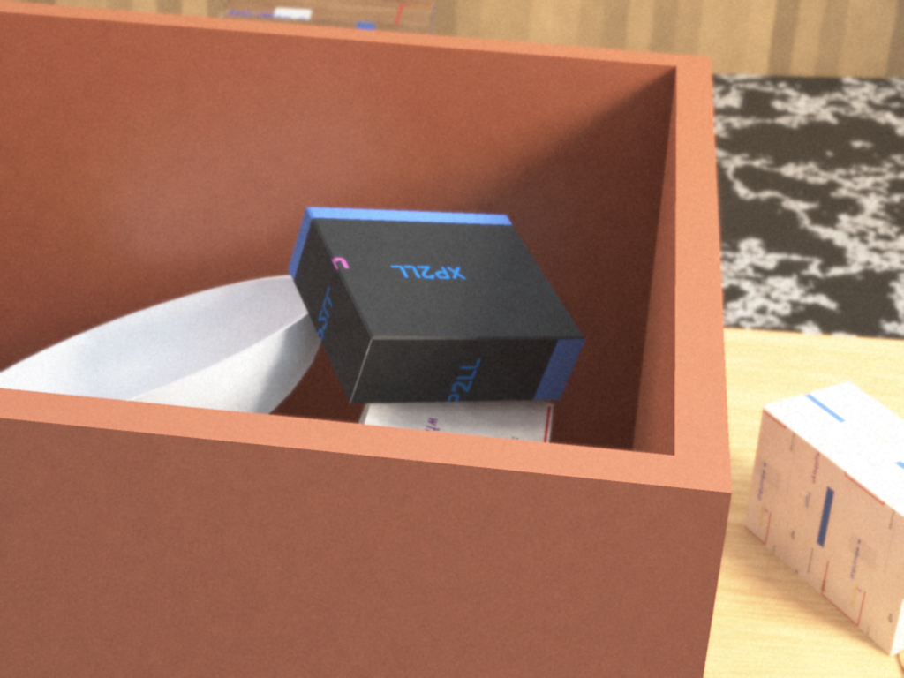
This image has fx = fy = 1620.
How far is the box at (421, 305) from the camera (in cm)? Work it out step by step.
Actual span ~ 9.2 cm
Endpoints: (305, 305), (563, 305)
Span in the image = 563 - 305 = 258 px
Distance from the camera = focal length * actual span / span in the image = 1620 * 9.2 / 258 = 57.8 cm
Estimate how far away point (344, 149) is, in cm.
65.8
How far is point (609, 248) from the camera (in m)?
0.67
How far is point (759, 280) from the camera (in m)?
2.43
